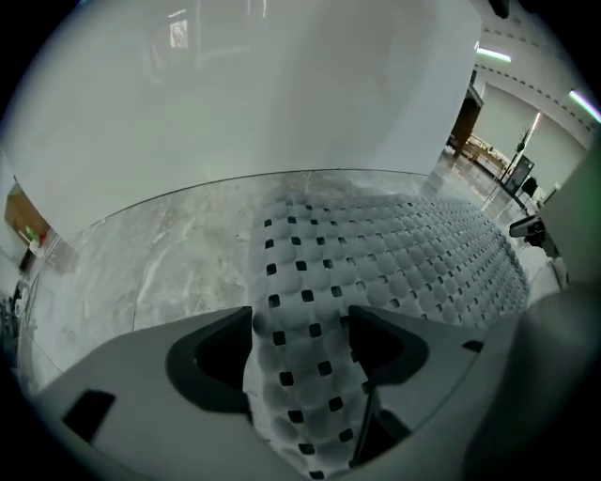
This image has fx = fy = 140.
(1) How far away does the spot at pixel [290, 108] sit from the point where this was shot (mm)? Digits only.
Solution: 196
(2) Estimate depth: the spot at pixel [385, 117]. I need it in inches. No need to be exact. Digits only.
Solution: 9
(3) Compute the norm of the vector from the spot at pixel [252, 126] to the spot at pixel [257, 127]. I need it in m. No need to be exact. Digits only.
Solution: 0.01
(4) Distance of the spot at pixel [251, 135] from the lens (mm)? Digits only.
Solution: 216
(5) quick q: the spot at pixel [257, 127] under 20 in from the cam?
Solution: Yes
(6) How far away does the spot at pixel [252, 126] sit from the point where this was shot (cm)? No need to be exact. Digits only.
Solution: 20
